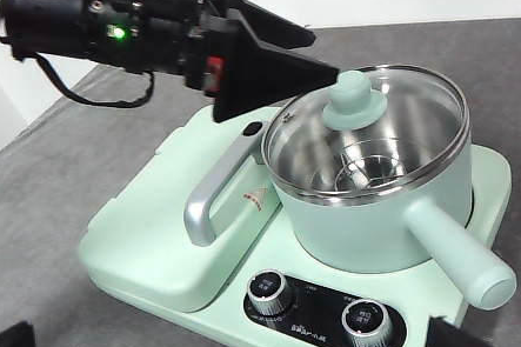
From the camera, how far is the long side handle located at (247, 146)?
48.7 centimeters
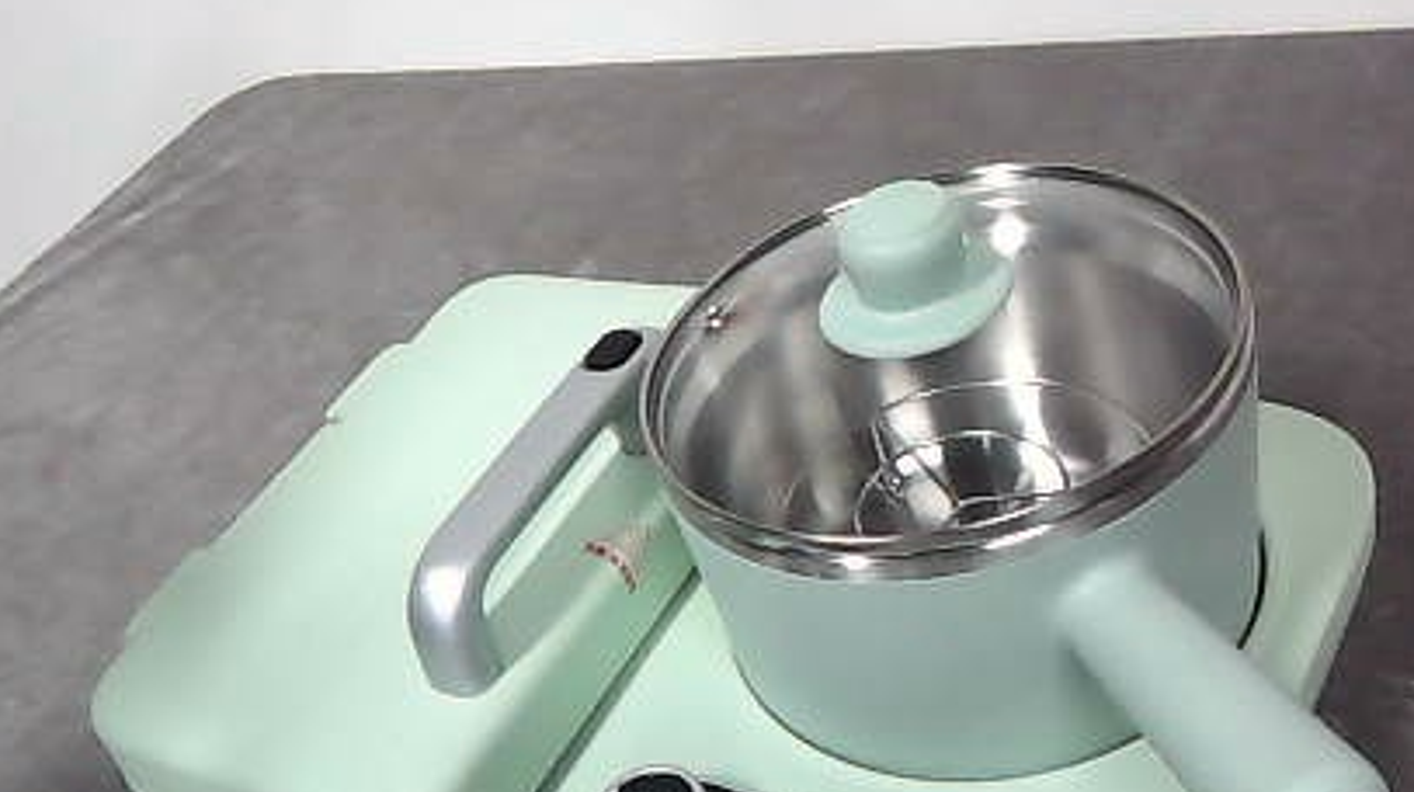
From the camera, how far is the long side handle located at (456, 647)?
45.5 centimeters
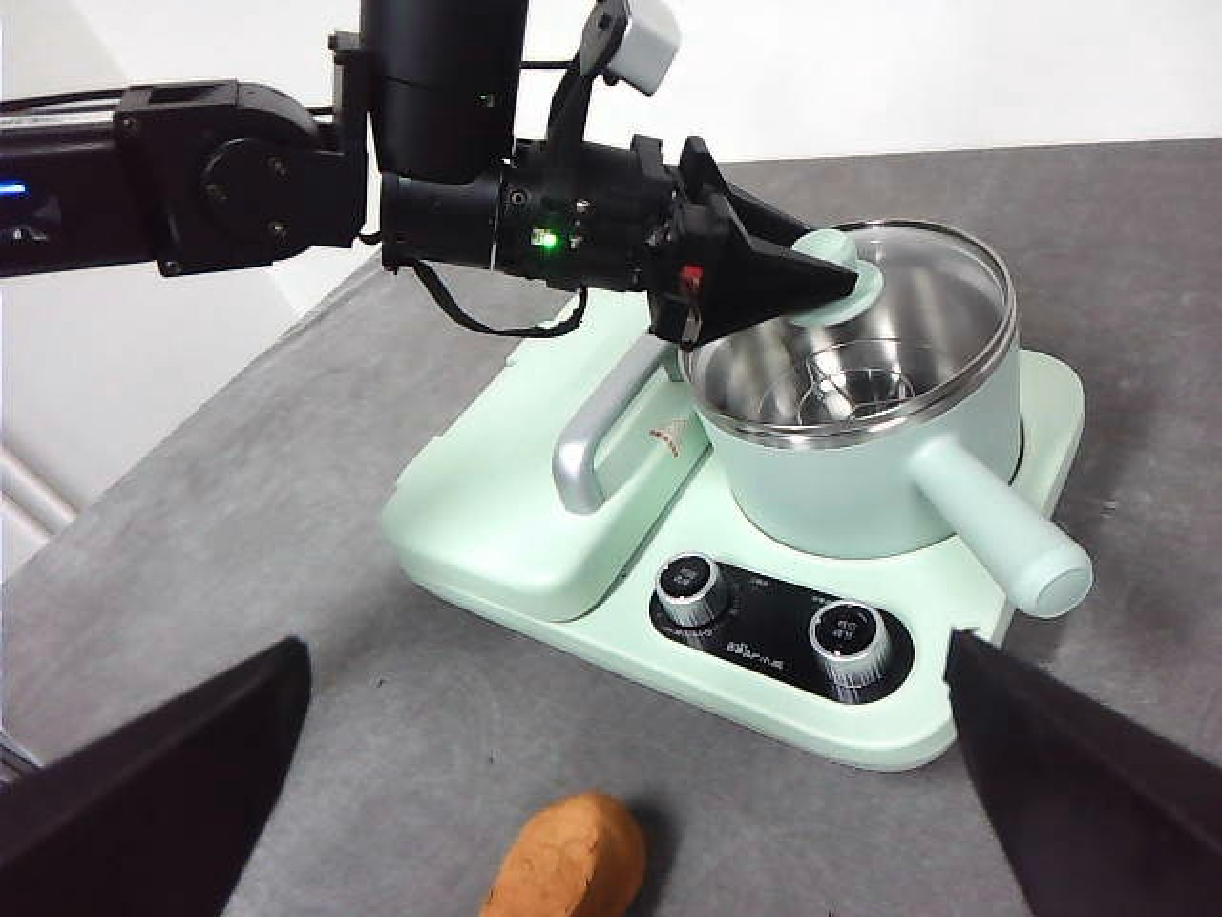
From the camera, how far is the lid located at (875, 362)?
43.0 centimeters
